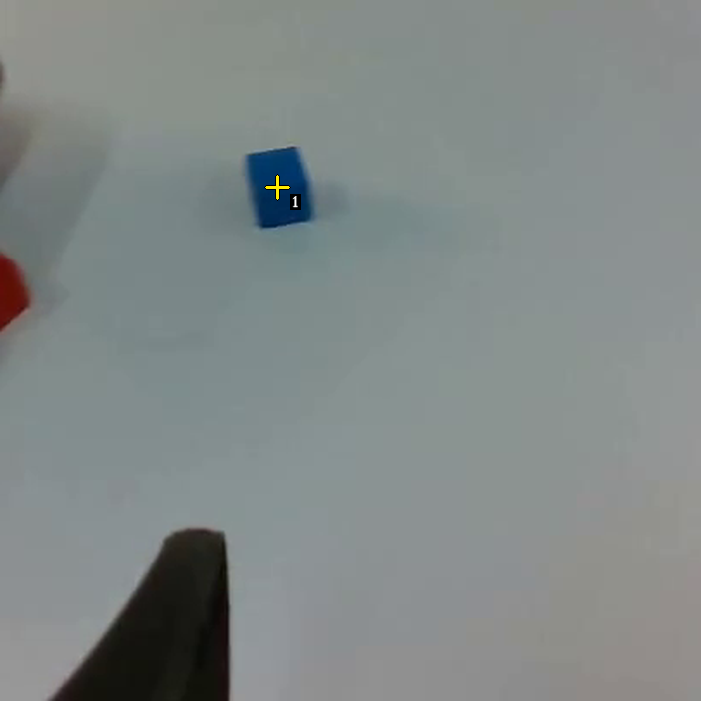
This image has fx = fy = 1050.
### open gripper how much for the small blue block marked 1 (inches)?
approx. 1.2 inches

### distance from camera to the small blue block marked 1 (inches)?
approx. 21.0 inches

